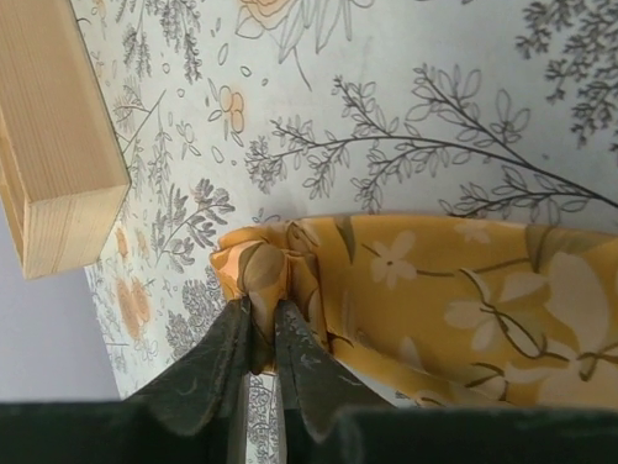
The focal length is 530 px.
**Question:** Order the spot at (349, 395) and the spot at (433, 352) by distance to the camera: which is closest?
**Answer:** the spot at (349, 395)

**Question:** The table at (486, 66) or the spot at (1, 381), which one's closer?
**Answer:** the table at (486, 66)

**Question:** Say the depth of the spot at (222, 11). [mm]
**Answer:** about 168 millimeters

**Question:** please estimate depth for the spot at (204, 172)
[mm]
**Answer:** about 207 millimeters

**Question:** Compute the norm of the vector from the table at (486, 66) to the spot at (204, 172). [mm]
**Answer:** about 131 millimeters

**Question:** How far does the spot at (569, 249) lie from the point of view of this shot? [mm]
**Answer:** about 90 millimeters

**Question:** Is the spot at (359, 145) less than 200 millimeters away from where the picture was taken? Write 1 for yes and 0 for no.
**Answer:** 1

